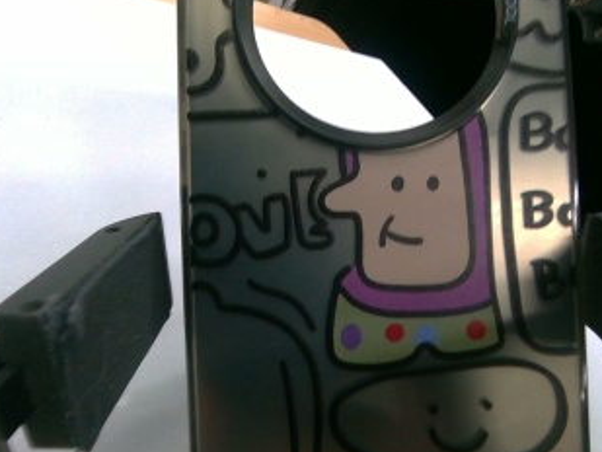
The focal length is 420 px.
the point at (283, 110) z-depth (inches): 3.5
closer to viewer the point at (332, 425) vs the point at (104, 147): point at (332, 425)
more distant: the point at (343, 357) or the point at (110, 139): point at (110, 139)
